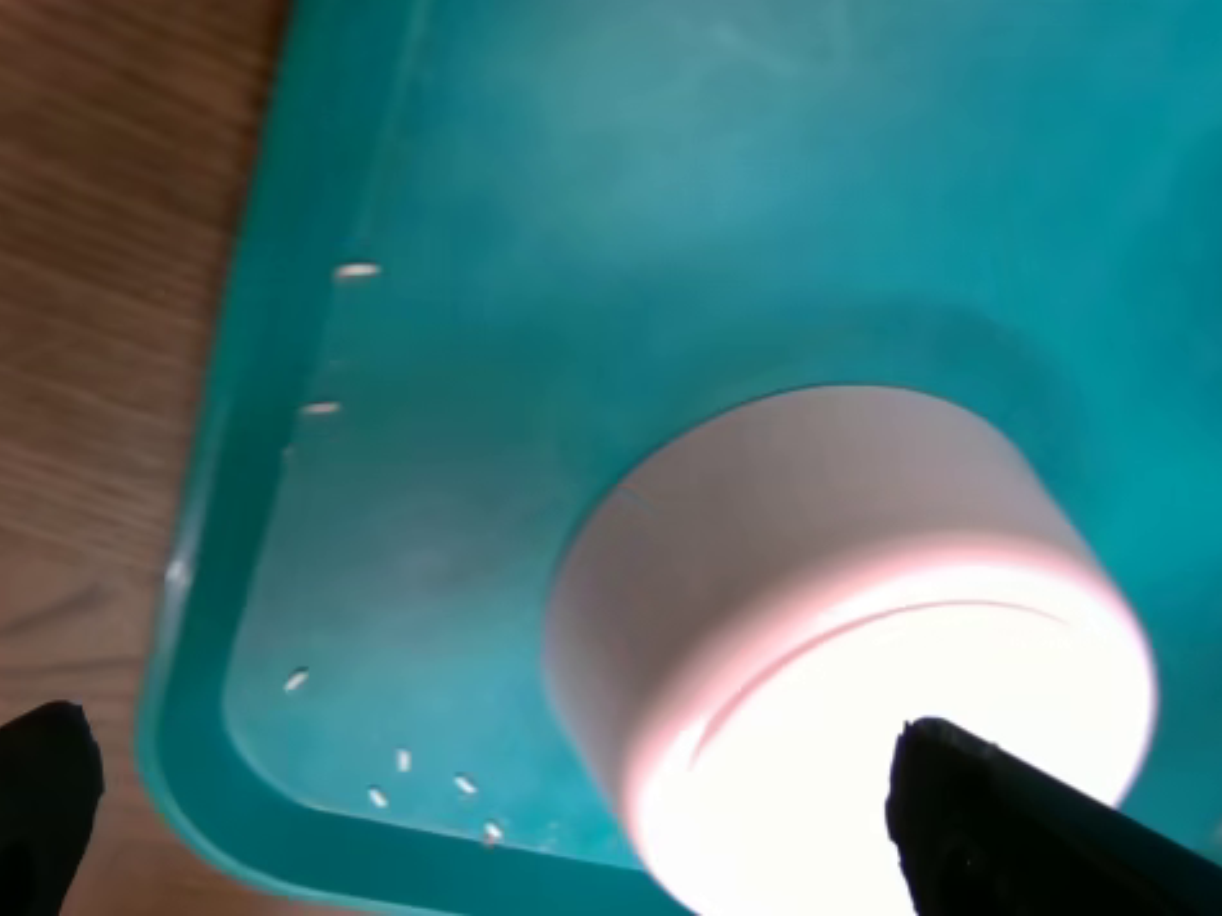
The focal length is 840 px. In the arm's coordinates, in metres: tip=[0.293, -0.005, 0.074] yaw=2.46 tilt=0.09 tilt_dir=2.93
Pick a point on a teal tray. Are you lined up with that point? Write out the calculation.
Teal tray: pixel (703, 199)
Spot straight below the gripper: (460, 461)
Gap right in the image ≈ 0.044 m
Gap up in the image ≈ 0.051 m
Image right, in the arm's axes = (cos(yaw), sin(yaw)) = (cos(2.46), sin(2.46)) = (-0.777, 0.630)
Image up, in the arm's axes = (-sin(yaw), cos(yaw)) = (-0.630, -0.777)
Move = gap right × image right + gap up × image up = 0.044 × (-0.777, 0.630) + 0.051 × (-0.630, -0.777) = (-0.066, -0.012) m
Goal = tip + move = (0.293, -0.005) + (-0.066, -0.012) = (0.227, -0.017) m
Distance to move = √((-0.066)² + (-0.012)²) = 0.067 m
Lined up (within 0.02 m)? 0.067 ≥ 0.02, so no
